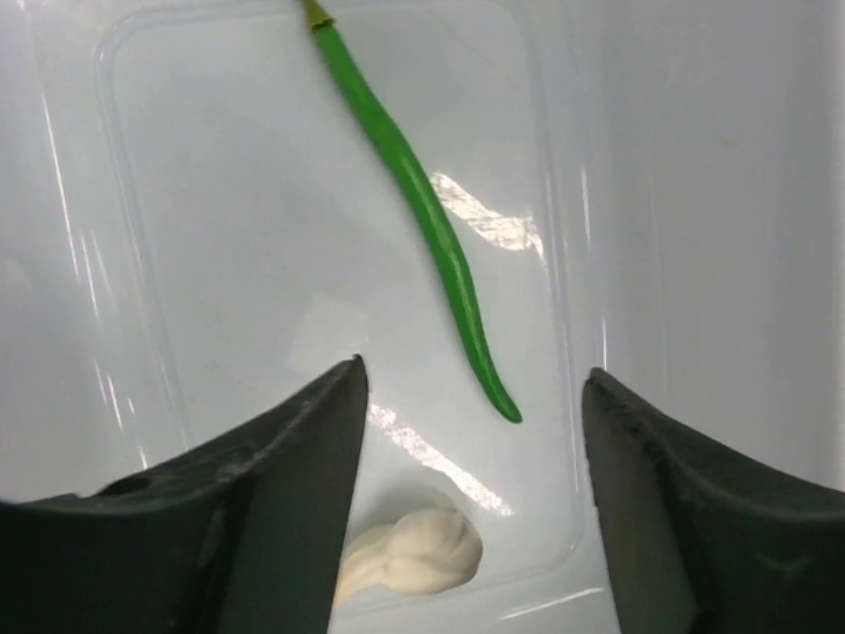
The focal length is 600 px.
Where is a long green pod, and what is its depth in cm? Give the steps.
Pixel: (381, 130)
Edge pixels: (323, 7), (521, 419)
Size in pixels = √((521 − 323)² + (419 − 7)²) = 457 px
Physical size ≈ 21.7 cm
Depth = focal length × physical size / size in pixels = 600 × 21.7 / 457 = 28.5 cm
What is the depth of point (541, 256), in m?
0.302
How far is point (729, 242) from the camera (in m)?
0.215
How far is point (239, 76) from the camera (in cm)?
26.6
